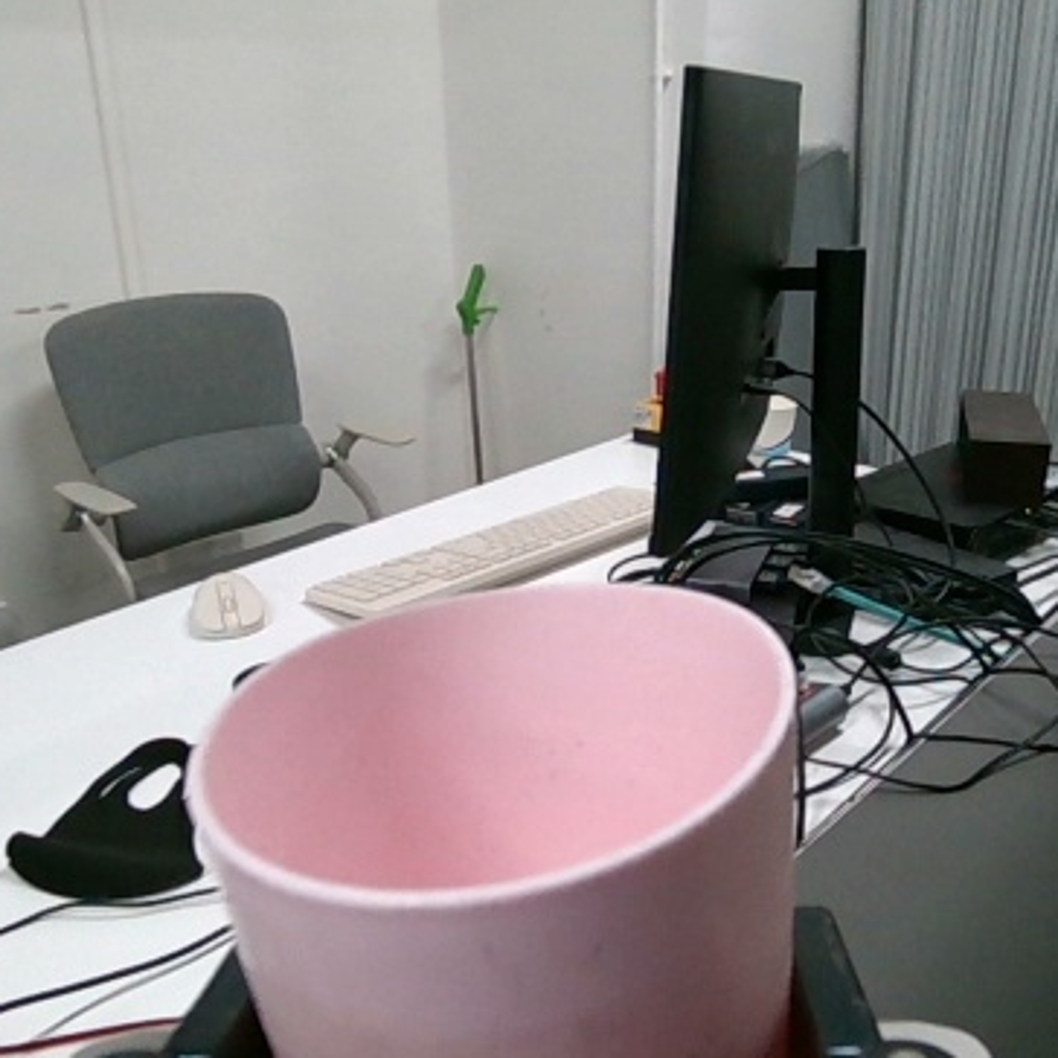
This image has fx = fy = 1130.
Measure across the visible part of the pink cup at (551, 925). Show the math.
Physical size ~ 5.7 cm
Endpoints: (236, 925), (789, 925)
Apparent size = 789 - 236 = 553 px
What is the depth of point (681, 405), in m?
0.74
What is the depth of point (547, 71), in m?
2.33
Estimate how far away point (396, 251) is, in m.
2.52
